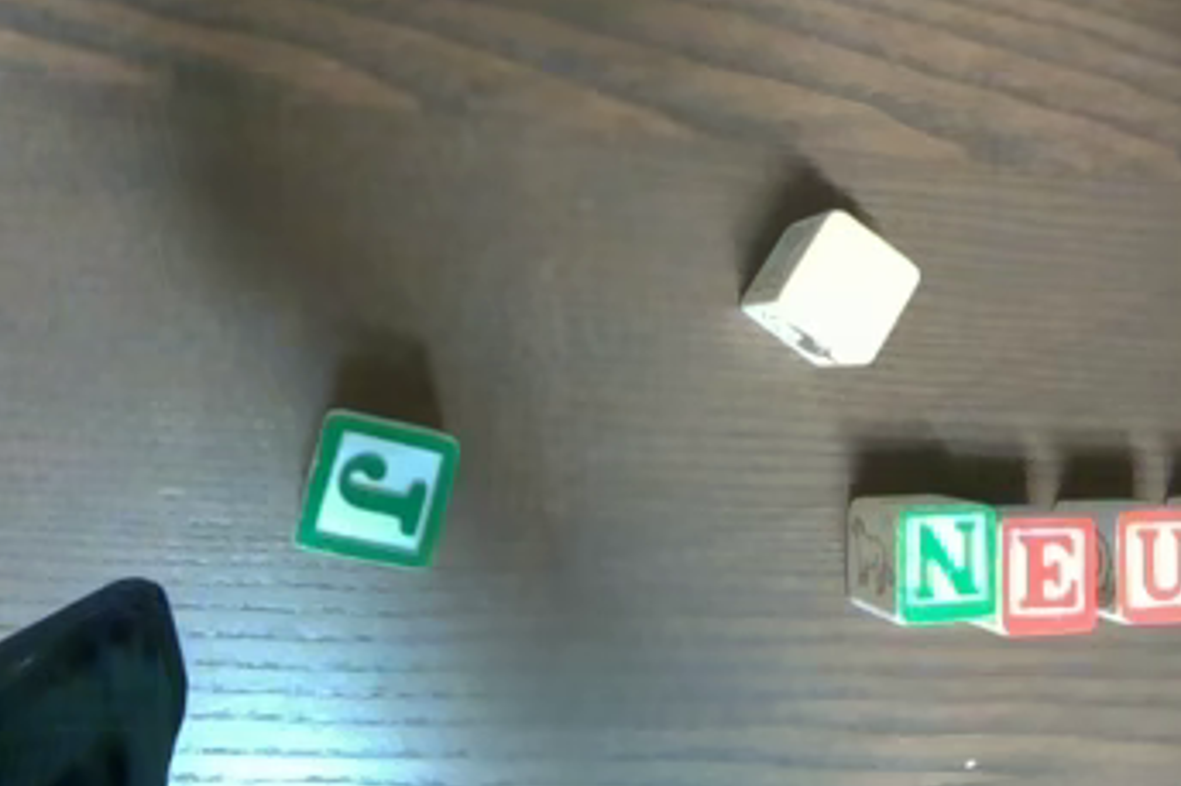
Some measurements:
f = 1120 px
Question: Taking the green cube at (382, 471) as the fixed target, in which direction, right or left, must the pale-sided cube at (832, 286) travel within the frame?
A. right
B. left
Answer: B

Question: Is the 6 cm opening of the gripper too small for the green cube at (382, 471)?
A. Yes
B. No
Answer: B

Question: To get the pale-sided cube at (832, 286) to the green cube at (382, 471), which way does it have to go in the frame: down or up?
A. up
B. down
Answer: B

